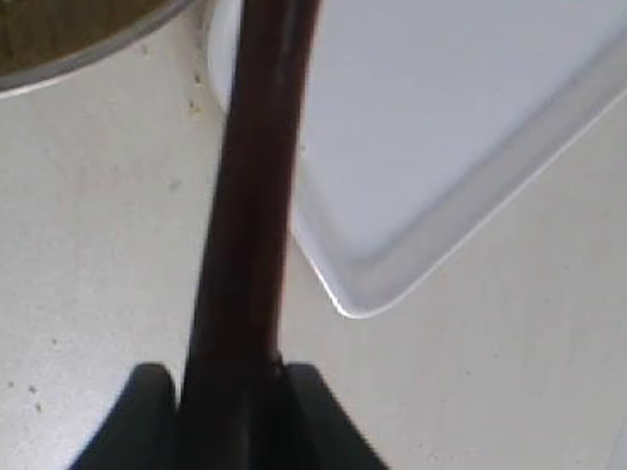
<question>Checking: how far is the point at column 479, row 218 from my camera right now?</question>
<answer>0.371 m.</answer>
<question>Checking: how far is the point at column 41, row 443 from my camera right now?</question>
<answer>0.282 m.</answer>
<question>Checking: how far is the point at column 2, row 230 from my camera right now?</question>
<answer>0.222 m.</answer>
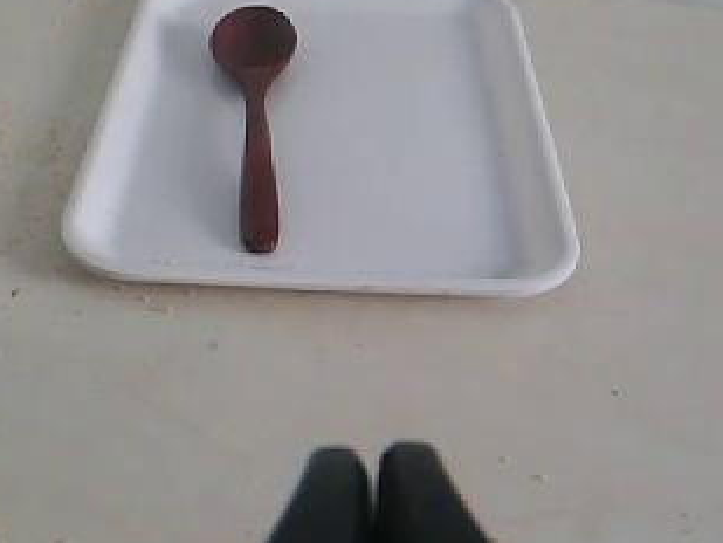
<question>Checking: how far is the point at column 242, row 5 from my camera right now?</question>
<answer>0.601 m.</answer>
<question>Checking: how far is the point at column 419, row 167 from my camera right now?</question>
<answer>0.493 m.</answer>
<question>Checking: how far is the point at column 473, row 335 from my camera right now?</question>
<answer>0.411 m.</answer>
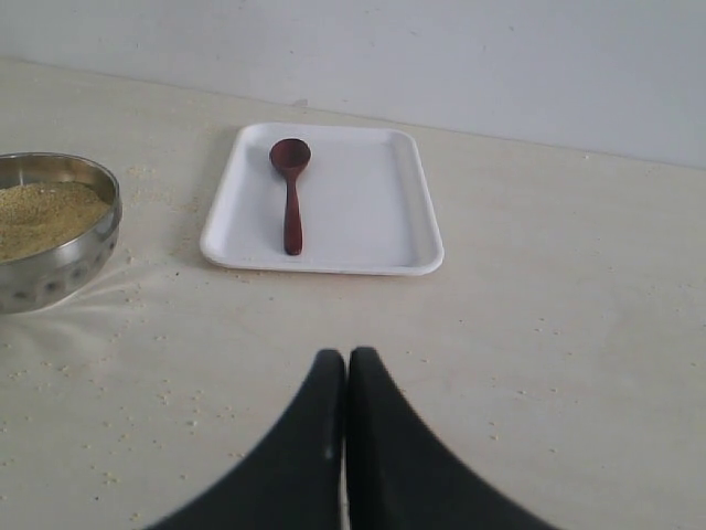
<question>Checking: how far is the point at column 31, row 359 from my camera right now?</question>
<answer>0.338 m.</answer>
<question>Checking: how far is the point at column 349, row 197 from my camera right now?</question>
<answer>0.514 m.</answer>
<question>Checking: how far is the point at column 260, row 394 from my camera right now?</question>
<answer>0.328 m.</answer>
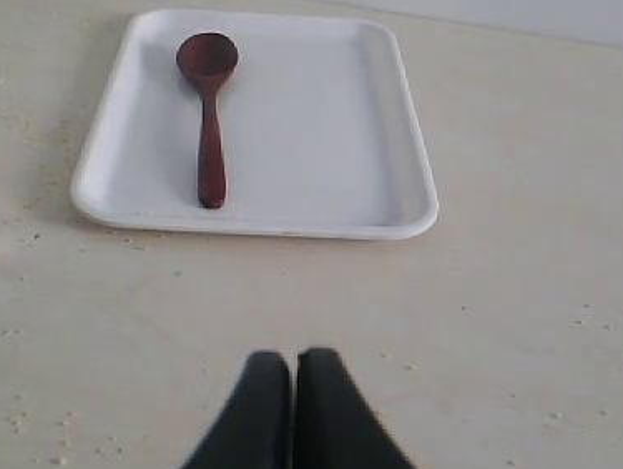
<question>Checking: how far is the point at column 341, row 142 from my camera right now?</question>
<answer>0.496 m.</answer>
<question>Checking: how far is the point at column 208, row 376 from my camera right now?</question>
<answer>0.350 m.</answer>
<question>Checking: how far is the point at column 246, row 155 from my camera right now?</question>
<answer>0.477 m.</answer>
